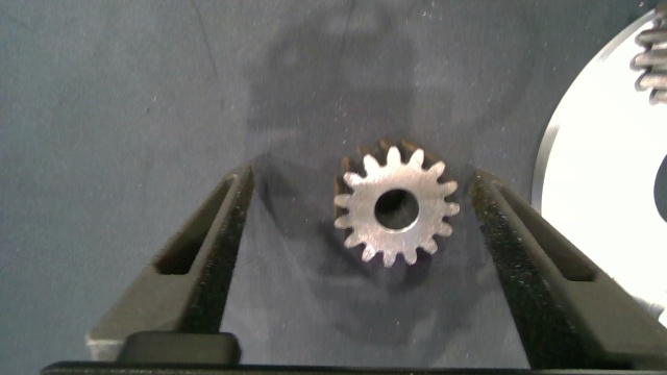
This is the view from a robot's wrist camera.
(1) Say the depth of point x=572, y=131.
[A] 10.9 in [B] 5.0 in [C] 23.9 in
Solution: [B]
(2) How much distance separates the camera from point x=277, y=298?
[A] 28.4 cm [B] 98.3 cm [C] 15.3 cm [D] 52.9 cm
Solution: [C]
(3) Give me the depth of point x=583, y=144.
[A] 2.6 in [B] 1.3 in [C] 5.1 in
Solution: [C]
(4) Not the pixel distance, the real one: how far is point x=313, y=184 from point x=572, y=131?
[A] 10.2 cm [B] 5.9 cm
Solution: [A]
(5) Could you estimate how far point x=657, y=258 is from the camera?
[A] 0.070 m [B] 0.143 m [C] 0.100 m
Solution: [B]
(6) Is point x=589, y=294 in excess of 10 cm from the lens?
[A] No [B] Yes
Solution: [A]
